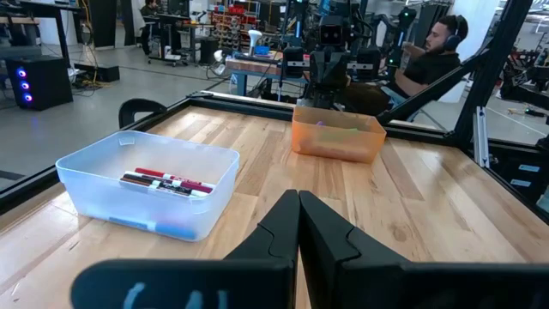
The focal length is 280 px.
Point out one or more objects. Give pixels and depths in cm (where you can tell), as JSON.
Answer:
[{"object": "short thin markers", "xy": [167, 182], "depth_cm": 39.9}, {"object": "clear plastic bin", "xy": [129, 202]}]

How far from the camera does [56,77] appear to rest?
9.944 ft

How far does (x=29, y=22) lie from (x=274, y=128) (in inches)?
157.60

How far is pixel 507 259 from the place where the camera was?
349mm

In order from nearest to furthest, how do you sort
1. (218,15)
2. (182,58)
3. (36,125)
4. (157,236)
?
(157,236)
(36,125)
(218,15)
(182,58)

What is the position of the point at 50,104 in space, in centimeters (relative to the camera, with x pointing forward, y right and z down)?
(300.7, -247.5, -58.0)

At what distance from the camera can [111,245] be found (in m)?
0.296

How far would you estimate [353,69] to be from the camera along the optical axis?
56.2 centimetres

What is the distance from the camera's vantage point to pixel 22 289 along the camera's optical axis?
240mm

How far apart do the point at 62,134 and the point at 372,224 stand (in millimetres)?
2906

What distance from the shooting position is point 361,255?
60 mm

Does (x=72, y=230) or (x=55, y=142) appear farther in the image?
(x=55, y=142)

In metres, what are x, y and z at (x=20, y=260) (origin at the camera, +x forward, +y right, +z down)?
(0.265, -0.247, 0.099)

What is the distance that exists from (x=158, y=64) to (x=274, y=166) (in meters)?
5.795

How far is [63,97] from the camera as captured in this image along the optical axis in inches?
123.66

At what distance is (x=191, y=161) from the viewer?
1.332 feet

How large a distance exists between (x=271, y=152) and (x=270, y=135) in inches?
3.90

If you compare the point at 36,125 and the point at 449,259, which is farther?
the point at 36,125
